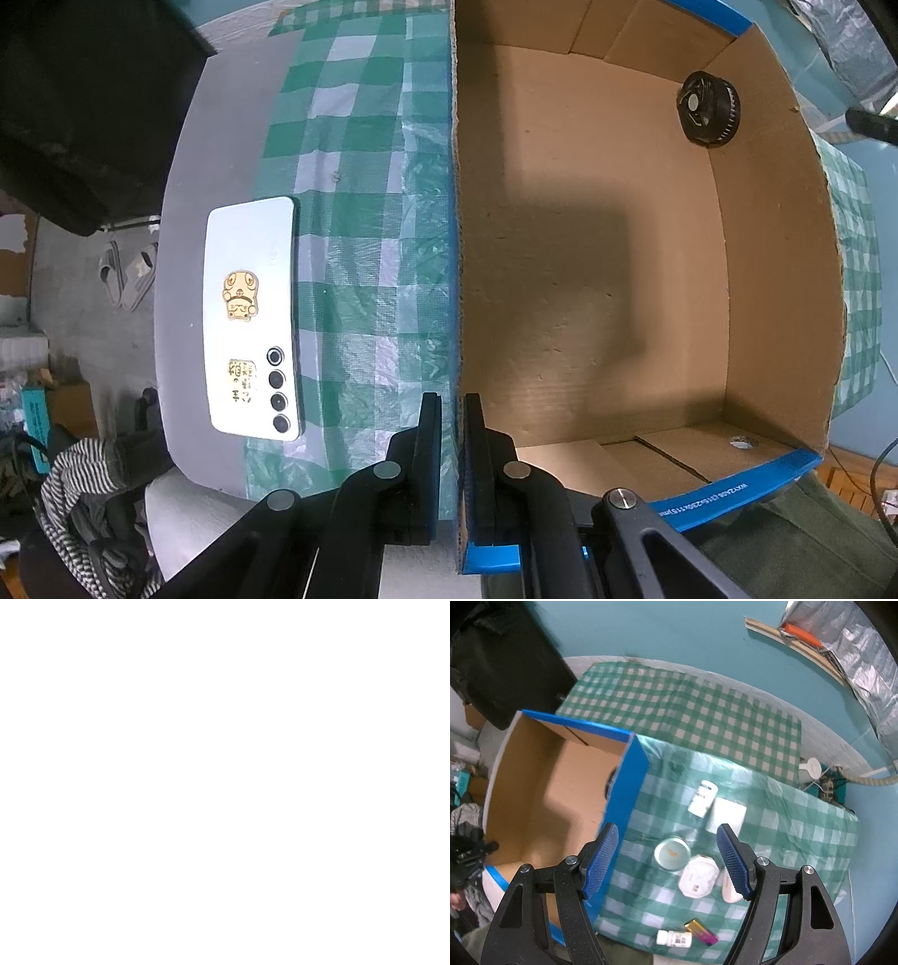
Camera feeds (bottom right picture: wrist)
Q1. Now find how far the white block at (726, 815) is from the white octagonal box at (697, 876). Give it in inches. Roughly is fine.
A1. 4

Q2. Quick one: depth of the round tin at (672, 853)? Give it in inches. Roughly is fine.
A2. 7

Q3. Taking depth into account, what's the distance between the round tin at (672, 853) and the white oblong case at (728, 889)? Give it in inches. Roughly is fine.
A3. 4

Q4. Say which is nearer to the lens: the surface at (752, 818) or the white oblong case at (728, 889).
A4. white oblong case at (728, 889)

